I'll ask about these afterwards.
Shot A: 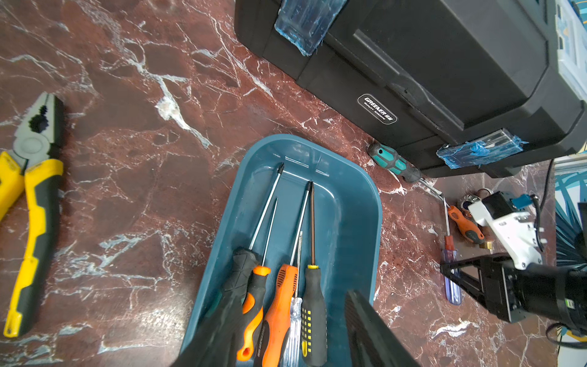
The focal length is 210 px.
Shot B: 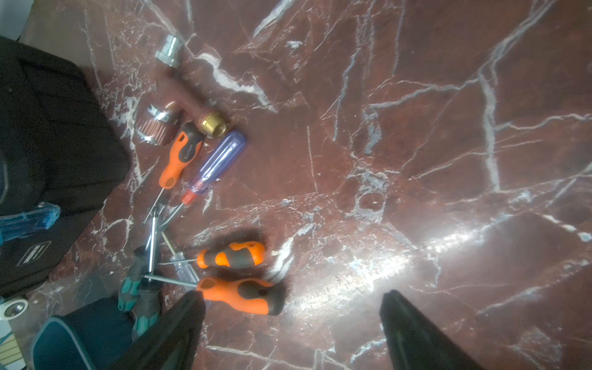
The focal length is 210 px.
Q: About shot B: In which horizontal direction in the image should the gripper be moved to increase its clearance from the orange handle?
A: right
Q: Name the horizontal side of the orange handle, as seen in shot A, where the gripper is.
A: left
